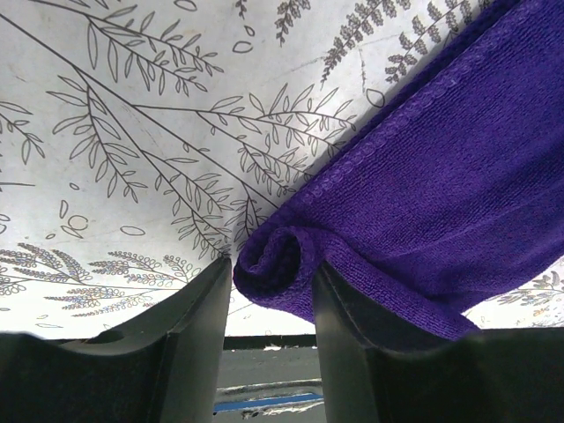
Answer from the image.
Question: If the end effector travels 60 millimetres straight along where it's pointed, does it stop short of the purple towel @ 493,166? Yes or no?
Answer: no

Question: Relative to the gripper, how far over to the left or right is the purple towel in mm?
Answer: 84 millimetres right

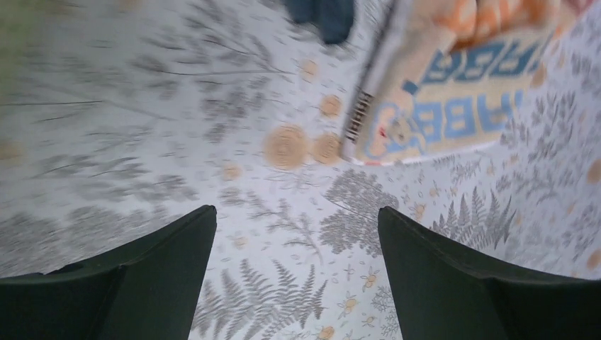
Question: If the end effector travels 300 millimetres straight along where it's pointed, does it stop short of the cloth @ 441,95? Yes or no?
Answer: no

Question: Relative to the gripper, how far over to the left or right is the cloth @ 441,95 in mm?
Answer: 137 millimetres right

